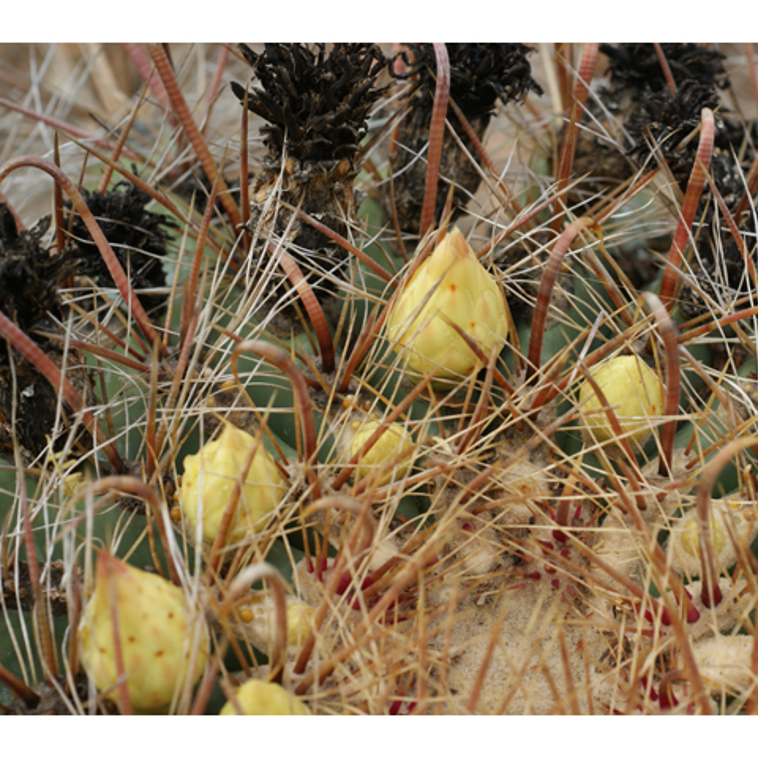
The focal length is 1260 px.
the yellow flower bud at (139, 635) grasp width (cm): 1.9
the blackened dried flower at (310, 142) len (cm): 5.4
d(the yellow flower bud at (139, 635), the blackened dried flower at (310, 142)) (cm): 9.8
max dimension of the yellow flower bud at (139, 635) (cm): 2.6
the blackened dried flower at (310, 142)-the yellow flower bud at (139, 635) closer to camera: yellow flower bud
